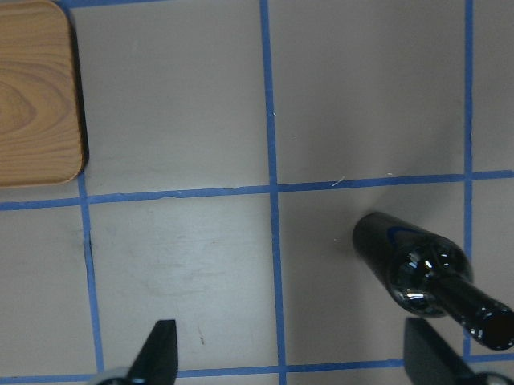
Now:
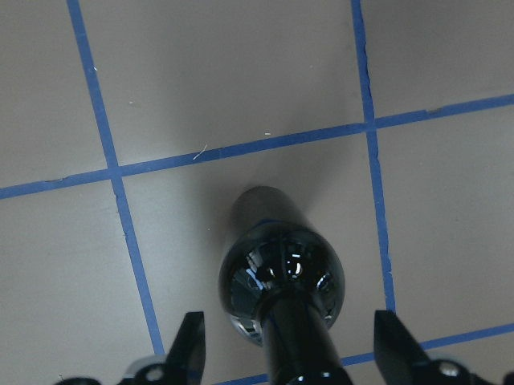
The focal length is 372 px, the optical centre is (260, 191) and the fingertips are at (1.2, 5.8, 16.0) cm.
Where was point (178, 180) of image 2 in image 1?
[318, 200]
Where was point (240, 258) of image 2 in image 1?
[402, 256]
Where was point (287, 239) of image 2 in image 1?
[434, 244]
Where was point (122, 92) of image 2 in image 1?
[290, 133]
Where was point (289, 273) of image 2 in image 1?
[442, 264]
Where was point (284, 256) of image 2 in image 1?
[436, 254]
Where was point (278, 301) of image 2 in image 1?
[440, 279]
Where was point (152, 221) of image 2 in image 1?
[295, 228]
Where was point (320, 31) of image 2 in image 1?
[439, 105]
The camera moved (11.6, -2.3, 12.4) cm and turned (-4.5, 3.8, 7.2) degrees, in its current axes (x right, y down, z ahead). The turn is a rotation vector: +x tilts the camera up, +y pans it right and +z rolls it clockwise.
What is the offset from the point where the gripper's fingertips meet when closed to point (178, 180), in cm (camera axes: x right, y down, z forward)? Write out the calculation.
Same point in image 1: (318, 200)
Lens distortion: small
With the camera's turn undone = (318, 200) rotated by (4.5, -3.8, -7.2) degrees = (292, 165)
Disparity in x = 292 - 178 = 114 px
Pixels from centre = 292 - 260 = 32 px
Depth = (focal length · move right - pixels from centre · move ahead) / disparity = (372 · 11.6 - 32 · 12.4) / 114 = (4315.2 - 396.8) / 114 = 3918.4 / 114 = 34.4 cm
Right of the camera = (x - centre x) · depth / focal length = (178 - 260) · 34.4 / 372 = -7.6 cm
Down from the camera = (y - centre y) · depth / focal length = (180 - 191) · 34.4 / 372 = -1.0 cm
From the fingertips = (right, down, depth) - fingertips = (-7.6, -1.0, 34.4) - (1.2, 5.8, 16.0) = (-8.8, -6.8, 18.4) cm
Would the fingertips close on that exact spot? no
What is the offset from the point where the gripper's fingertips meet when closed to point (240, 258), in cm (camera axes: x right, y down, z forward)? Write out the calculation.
Same point in image 1: (402, 256)
Lens distortion: small
With the camera's turn undone = (402, 256) rotated by (4.5, -3.8, -7.2) degrees = (378, 209)
Disparity in x = 378 - 240 = 138 px
Pixels from centre = 378 - 260 = 118 px
Depth = (focal length · move right - pixels from centre · move ahead) / disparity = (372 · 11.6 - 118 · 12.4) / 138 = (4315.2 - 1463.2) / 138 = 2852 / 138 = 20.7 cm
Right of the camera = (x - centre x) · depth / focal length = (240 - 260) · 20.7 / 372 = -1.1 cm
Down from the camera = (y - centre y) · depth / focal length = (258 - 191) · 20.7 / 372 = 3.7 cm
From the fingertips = (right, down, depth) - fingertips = (-1.1, 3.7, 20.7) - (1.2, 5.8, 16.0) = (-2.3, -2.1, 4.7) cm
Would the fingertips close on that exact spot? no
